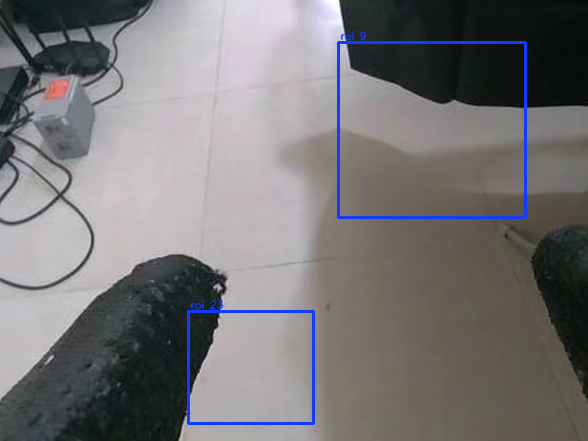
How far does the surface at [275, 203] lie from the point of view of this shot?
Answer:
107.5 centimeters.
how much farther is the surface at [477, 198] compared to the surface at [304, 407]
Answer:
19.1 centimeters.
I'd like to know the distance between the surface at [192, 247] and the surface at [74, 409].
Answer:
98.4 centimeters.
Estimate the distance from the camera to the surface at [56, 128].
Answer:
120.5 centimeters.
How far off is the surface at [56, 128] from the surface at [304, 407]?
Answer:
80.7 centimeters.
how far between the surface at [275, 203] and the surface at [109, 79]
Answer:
66.8 centimeters.
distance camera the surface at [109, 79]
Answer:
145.2 centimeters.
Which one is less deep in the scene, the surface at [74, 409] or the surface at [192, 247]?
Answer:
The surface at [74, 409].
